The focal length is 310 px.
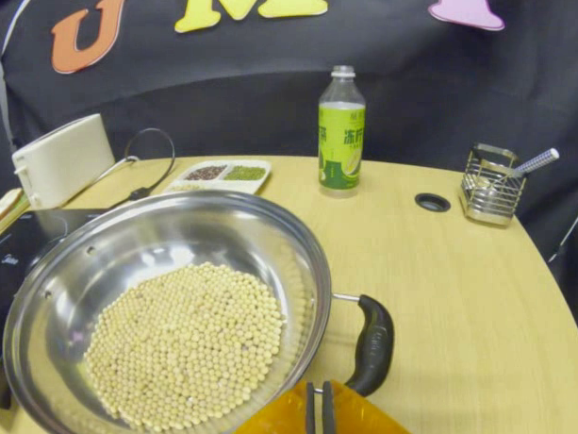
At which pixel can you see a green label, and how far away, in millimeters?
[341, 133], 393 millimeters

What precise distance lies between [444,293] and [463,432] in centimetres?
15.9

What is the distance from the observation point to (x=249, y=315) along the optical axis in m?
0.238

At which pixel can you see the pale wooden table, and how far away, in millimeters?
[481, 336], 212 millimeters

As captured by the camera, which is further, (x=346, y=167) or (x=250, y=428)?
(x=346, y=167)

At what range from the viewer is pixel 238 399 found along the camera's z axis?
0.560 feet

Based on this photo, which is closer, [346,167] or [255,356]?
[255,356]

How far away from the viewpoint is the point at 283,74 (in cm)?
61.5

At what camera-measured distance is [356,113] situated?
0.380 metres

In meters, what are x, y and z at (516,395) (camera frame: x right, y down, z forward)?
(0.184, 0.154, 0.150)

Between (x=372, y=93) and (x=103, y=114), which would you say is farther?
(x=103, y=114)

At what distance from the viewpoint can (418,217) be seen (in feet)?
1.294

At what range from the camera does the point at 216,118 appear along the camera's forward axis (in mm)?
692

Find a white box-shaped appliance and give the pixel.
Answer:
(61, 161)

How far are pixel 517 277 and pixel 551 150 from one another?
7.18 inches

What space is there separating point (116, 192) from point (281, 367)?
0.508 metres

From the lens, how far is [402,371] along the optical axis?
195 millimetres

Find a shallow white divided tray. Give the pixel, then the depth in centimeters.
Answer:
(222,174), 51.8 centimeters

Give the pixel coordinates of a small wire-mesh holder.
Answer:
[490, 185]

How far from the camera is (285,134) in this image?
2.274ft

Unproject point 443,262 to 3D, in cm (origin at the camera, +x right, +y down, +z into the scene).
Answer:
(17.4, 5.3, 30.7)

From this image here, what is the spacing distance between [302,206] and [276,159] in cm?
20.7
